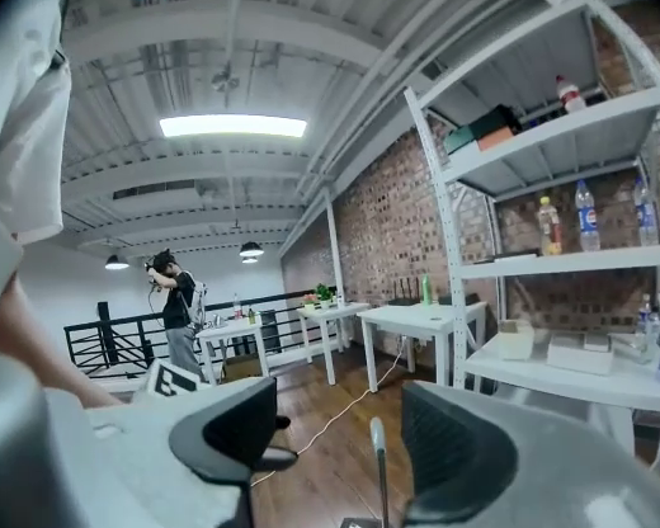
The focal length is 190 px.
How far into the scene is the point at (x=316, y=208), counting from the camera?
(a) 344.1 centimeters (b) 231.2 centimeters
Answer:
a
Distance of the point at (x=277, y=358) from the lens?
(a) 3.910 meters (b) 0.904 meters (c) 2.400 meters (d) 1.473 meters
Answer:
c
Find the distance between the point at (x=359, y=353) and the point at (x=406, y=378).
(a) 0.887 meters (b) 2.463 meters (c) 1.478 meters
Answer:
a
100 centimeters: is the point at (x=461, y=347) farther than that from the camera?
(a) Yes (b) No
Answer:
b
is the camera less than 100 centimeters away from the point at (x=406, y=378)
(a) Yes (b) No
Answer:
b
